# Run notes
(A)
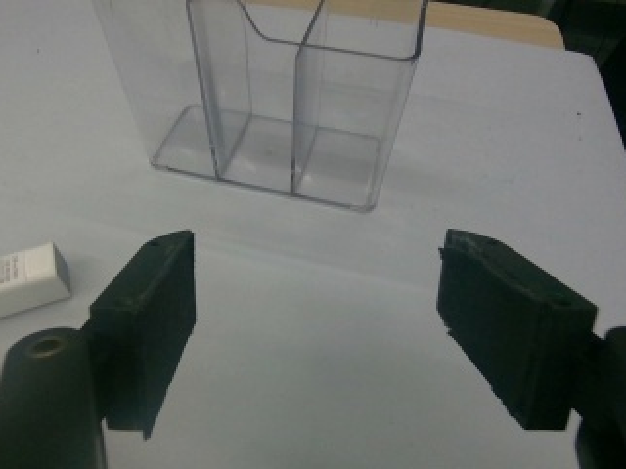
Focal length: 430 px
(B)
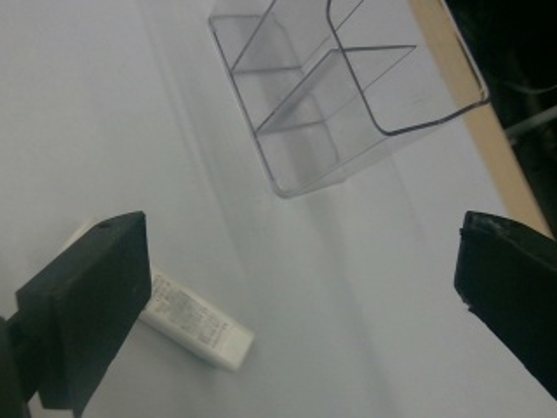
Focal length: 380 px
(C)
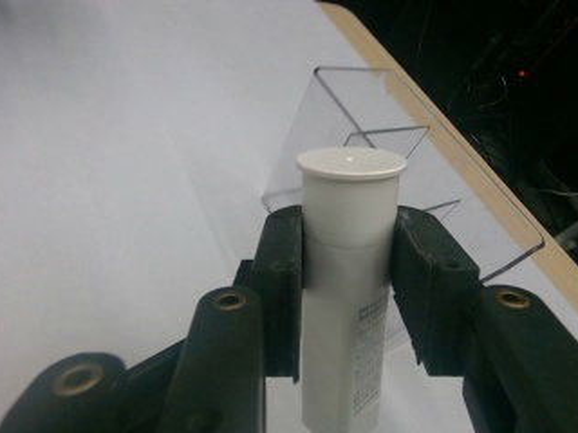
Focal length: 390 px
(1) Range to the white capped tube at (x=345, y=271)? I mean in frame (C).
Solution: Roughly 9.1 centimetres from the viewpoint.
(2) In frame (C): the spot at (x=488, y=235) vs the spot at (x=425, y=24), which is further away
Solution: My answer is the spot at (x=425, y=24).
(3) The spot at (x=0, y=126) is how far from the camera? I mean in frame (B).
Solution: 16.3 centimetres or so.
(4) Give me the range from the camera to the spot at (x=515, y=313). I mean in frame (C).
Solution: It's 6.3 centimetres away.
